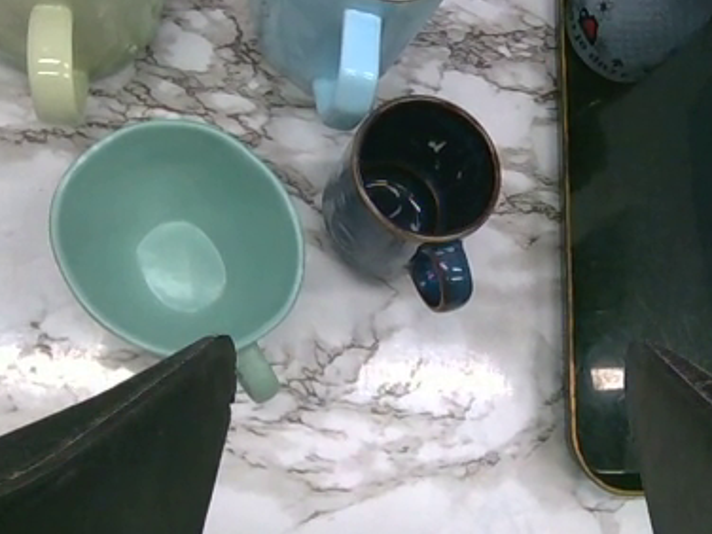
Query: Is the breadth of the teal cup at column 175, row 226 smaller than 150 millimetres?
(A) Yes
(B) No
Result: A
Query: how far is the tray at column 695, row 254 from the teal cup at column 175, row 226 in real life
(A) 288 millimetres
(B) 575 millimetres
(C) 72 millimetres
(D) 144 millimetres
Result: A
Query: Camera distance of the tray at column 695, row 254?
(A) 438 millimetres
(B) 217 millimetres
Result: A
